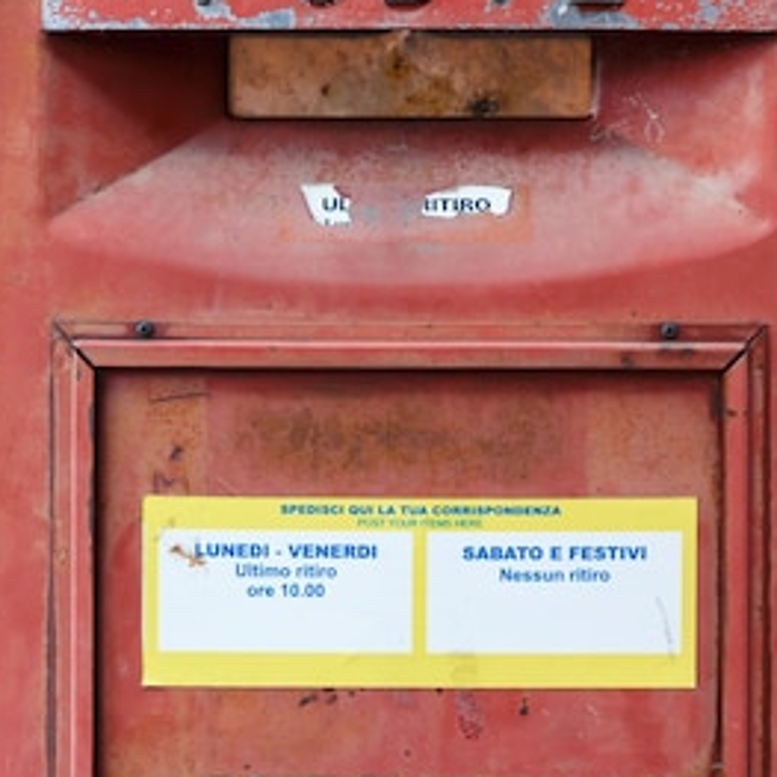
[INFO] longest side of the yellow schedule sign at (420, 592): 23.3 centimeters
[INFO] depth reading for the yellow schedule sign at (420, 592): 106.0 centimeters
